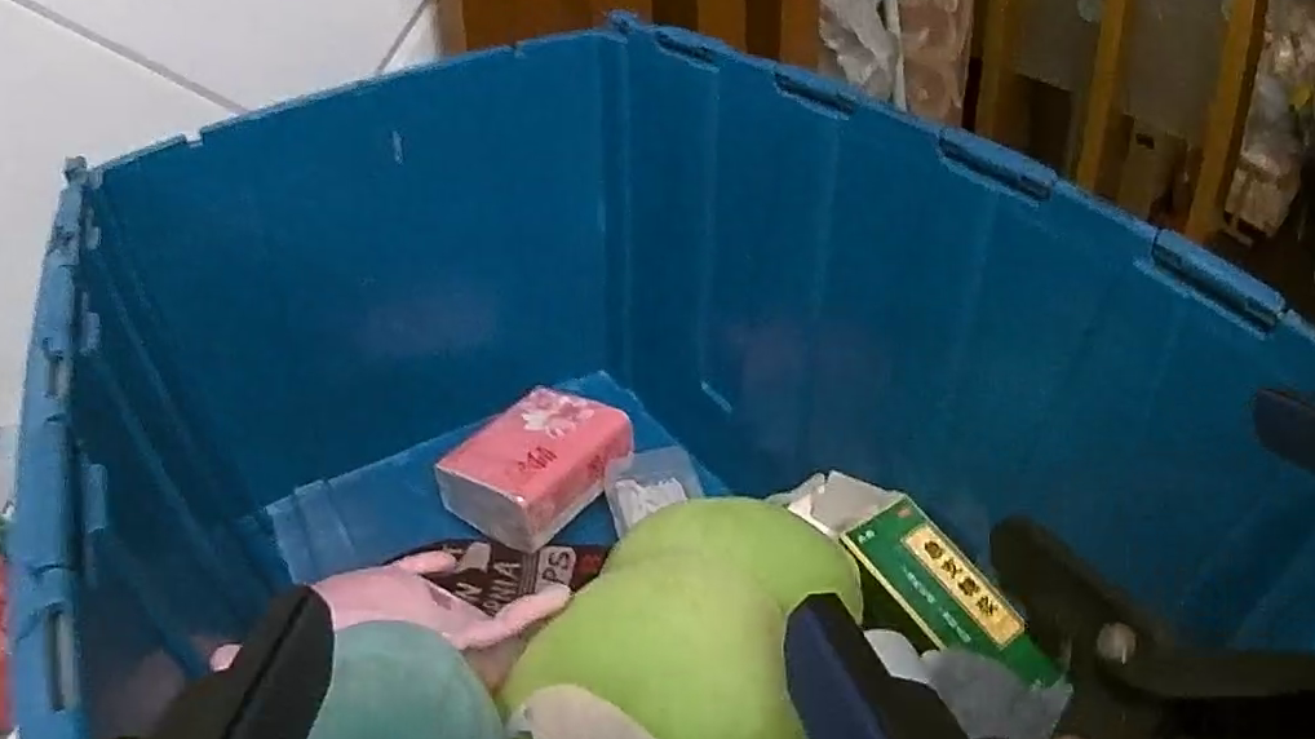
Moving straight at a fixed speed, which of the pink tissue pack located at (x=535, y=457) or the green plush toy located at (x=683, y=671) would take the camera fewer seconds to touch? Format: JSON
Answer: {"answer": "the green plush toy"}
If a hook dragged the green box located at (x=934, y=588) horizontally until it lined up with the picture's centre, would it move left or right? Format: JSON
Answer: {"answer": "left"}
